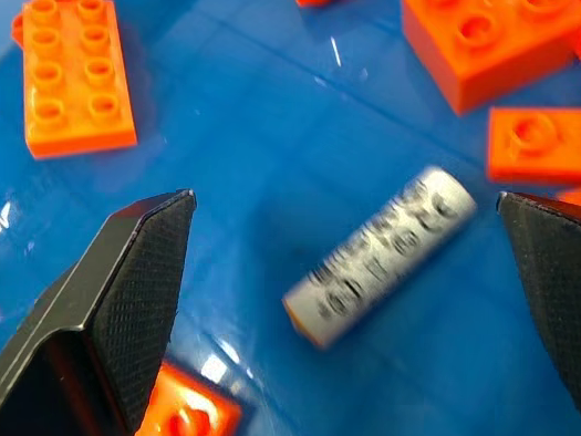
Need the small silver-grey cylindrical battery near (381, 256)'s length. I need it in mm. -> 50 mm
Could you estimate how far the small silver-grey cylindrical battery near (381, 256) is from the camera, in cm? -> 10 cm
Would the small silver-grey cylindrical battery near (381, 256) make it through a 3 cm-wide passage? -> Yes
